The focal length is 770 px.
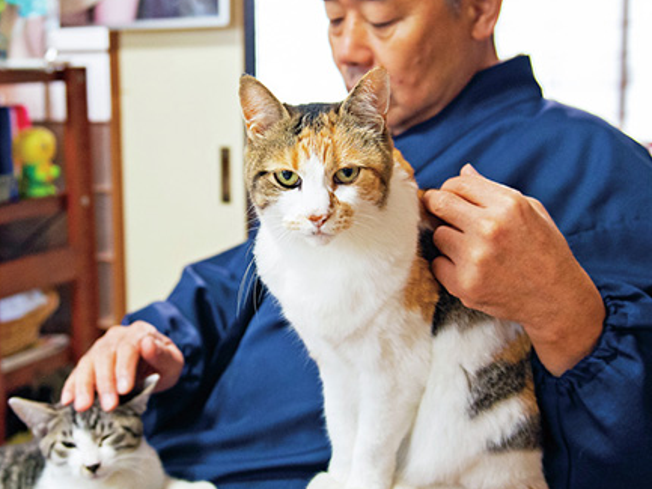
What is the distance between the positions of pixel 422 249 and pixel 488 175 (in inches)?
10.7

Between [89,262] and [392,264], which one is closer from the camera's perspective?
[392,264]

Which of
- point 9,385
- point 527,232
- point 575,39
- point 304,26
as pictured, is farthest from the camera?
point 575,39

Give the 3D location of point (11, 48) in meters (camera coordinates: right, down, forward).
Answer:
(-0.96, -0.59, 2.30)

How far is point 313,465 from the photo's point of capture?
3.55ft

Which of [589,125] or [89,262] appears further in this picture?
[89,262]

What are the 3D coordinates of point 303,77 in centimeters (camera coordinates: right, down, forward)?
(-9, -64, 294)

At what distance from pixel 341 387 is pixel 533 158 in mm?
424

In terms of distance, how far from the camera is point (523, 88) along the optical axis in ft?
3.80

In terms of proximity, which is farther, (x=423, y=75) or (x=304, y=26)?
(x=304, y=26)

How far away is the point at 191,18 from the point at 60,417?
54.6 inches

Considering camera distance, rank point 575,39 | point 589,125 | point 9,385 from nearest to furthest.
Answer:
point 589,125 → point 9,385 → point 575,39

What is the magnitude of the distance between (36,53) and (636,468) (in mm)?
2099

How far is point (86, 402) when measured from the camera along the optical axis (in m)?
1.07

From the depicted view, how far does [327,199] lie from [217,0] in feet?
5.57

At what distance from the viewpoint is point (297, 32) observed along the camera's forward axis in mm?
2830

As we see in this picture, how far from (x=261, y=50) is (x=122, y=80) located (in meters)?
0.46

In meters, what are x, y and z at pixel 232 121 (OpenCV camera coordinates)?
(-0.28, -0.37, 2.33)

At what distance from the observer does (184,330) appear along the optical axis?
126 cm

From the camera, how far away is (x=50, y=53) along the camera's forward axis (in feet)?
8.23

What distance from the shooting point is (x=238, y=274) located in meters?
1.34

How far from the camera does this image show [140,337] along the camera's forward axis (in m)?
1.15

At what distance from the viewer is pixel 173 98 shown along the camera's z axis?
7.82 ft
